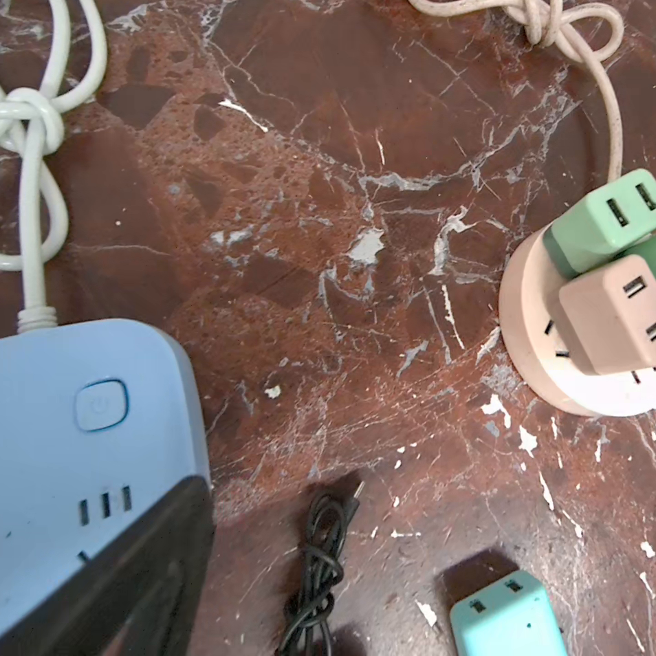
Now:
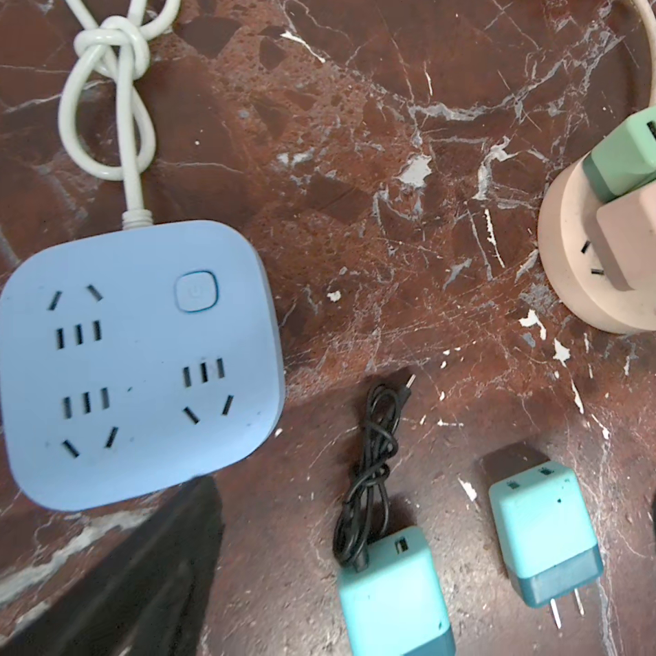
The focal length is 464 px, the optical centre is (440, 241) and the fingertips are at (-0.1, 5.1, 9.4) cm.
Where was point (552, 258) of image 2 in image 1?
[515, 338]
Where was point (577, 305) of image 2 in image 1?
[543, 389]
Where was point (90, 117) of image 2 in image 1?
out of view
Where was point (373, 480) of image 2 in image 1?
[313, 619]
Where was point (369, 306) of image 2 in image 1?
[313, 401]
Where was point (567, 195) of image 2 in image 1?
[528, 272]
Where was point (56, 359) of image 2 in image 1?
out of view
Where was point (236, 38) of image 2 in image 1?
[168, 107]
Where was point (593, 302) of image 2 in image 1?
[559, 389]
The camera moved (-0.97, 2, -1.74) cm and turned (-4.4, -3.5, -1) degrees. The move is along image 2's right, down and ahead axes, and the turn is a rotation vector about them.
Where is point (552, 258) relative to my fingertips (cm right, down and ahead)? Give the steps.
In image 1: (515, 338)
Lens distortion: small, but non-square pixels can throw off triangulation
Depth ≈ 25.2 cm
Right of the camera = (x - centre x) · depth / focal length = (552 - 440) · 25.2 / 464 = 6.1 cm
Down from the camera = (y - centre y) · depth / focal length = (258 - 241) · 25.2 / 464 = 0.9 cm
From the fingertips = (right, down, depth) - fingertips = (6.1, 0.9, 25.2) - (-0.1, 5.1, 9.4) = (6.2, -4.2, 15.8) cm
Between the fingers? no
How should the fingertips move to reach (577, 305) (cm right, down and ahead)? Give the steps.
In image 1: (543, 389)
Lens distortion: small, but non-square pixels can throw off triangulation
Depth ≈ 25.2 cm
Right of the camera ≈ 7.5 cm
Down from the camera ≈ 3.3 cm
From the fingertips = (right, down, depth) - fingertips = (7.5, 3.3, 25.2) - (-0.1, 5.1, 9.4) = (7.6, -1.8, 15.8) cm
Between the fingers? no
